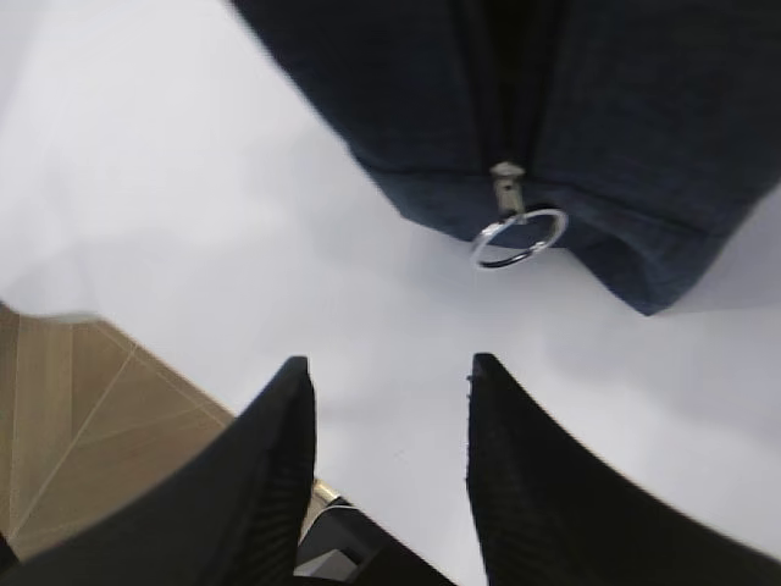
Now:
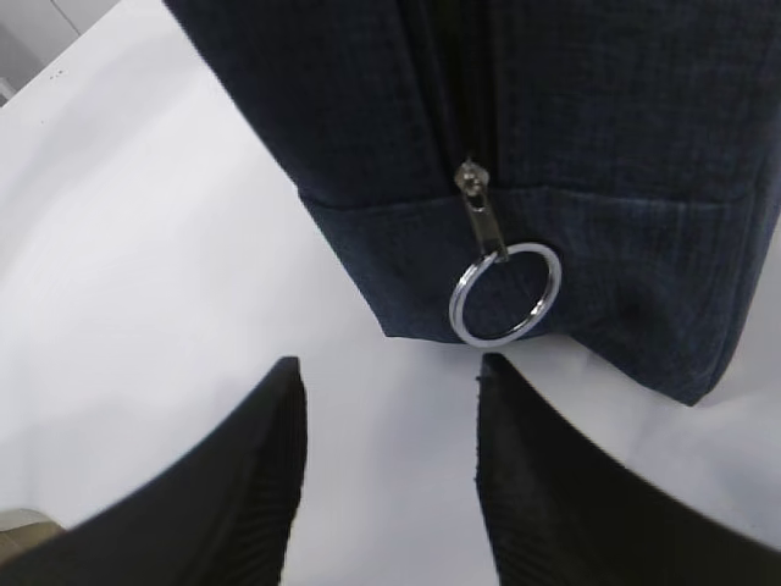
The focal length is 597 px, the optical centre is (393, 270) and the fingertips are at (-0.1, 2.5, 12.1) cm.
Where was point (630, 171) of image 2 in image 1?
[640, 199]
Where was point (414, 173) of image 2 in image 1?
[456, 160]
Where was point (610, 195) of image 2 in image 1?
[621, 206]
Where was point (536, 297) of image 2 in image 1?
[540, 236]
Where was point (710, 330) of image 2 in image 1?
[673, 290]
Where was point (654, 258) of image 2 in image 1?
[646, 248]
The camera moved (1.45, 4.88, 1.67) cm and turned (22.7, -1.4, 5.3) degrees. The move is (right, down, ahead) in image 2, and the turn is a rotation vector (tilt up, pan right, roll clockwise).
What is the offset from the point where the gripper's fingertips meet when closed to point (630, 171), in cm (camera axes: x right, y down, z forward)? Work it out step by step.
In image 1: (640, 199)
Lens distortion: small
With the camera's turn undone = (640, 199) rotated by (-22.7, 1.4, -5.3) degrees = (667, 416)
Shift in y = 416 - 171 = 245 px
Pixels from centre = 416 - 270 = 146 px
Depth = (focal length * move down - pixels from centre * move ahead) / shift = (597 * 4.88 - 146 * 1.67) / 245 = (2913.36 - 243.82) / 245 = 2669.54 / 245 = 10.9 cm
Right of the camera = (x - centre x) * depth / focal length = (630 - 393) * 10.9 / 597 = 4.3 cm
Down from the camera = (y - centre y) * depth / focal length = (171 - 270) * 10.9 / 597 = -1.8 cm
Offset = (right, down, depth) - fingertips = (4.3, -1.8, 10.9) - (-0.1, 2.5, 12.1) = (4.4, -4.3, -1.2) cm
Would the fingertips close on that exact spot? no
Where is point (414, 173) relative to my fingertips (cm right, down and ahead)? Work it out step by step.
In image 1: (456, 160)
Lens distortion: small
With the camera's turn undone = (456, 160) rotated by (-22.7, 1.4, -5.3) degrees = (472, 393)
Shift in y = 393 - 173 = 220 px
Pixels from centre = 393 - 270 = 123 px
Depth = (focal length * move down - pixels from centre * move ahead) / shift = (597 * 4.88 - 123 * 1.67) / 220 = (2913.36 - 205.41) / 220 = 2707.95 / 220 = 12.3 cm
Right of the camera = (x - centre x) * depth / focal length = (414 - 393) * 12.3 / 597 = 0.4 cm
Down from the camera = (y - centre y) * depth / focal length = (173 - 270) * 12.3 / 597 = -2.0 cm
Offset = (right, down, depth) - fingertips = (0.4, -2.0, 12.3) - (-0.1, 2.5, 12.1) = (0.5, -4.5, 0.2) cm
Would the fingertips close on that exact spot? no
